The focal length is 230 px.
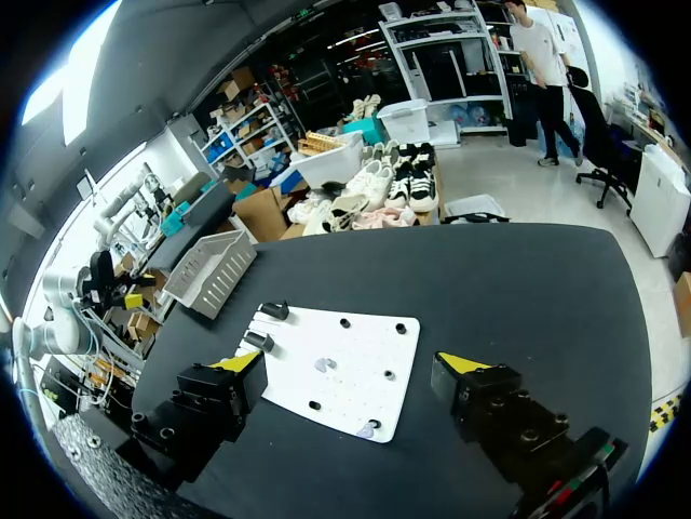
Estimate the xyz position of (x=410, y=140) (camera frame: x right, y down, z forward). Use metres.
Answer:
(0.364, -0.792, 1.174)

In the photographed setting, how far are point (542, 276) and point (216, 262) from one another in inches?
33.82

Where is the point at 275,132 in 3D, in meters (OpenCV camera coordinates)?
(-1.169, -2.185, 2.962)

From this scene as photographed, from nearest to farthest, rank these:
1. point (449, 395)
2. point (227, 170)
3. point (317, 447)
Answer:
point (449, 395), point (317, 447), point (227, 170)

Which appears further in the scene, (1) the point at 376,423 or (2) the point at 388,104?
(2) the point at 388,104

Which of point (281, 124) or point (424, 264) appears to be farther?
point (281, 124)

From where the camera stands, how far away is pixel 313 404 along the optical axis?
242mm

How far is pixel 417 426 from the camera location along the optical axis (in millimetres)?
197

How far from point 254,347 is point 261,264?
243mm

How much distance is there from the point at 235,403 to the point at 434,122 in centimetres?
191.5

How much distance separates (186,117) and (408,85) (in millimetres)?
4702

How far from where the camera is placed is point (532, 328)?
20.5 centimetres

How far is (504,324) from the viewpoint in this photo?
0.23 metres

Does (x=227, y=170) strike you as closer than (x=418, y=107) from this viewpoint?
No

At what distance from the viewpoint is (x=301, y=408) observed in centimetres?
25.4

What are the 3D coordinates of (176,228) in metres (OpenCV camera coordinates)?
(-1.595, -0.394, 1.621)

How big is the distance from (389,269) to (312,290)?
0.14 meters

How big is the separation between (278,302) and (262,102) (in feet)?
11.54

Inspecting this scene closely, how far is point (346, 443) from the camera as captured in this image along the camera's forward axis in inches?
8.25

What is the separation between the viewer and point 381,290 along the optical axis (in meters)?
0.34

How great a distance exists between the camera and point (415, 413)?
8.18 inches

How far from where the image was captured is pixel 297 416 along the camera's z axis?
25.3cm

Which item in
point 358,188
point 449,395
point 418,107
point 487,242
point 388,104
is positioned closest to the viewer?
point 449,395
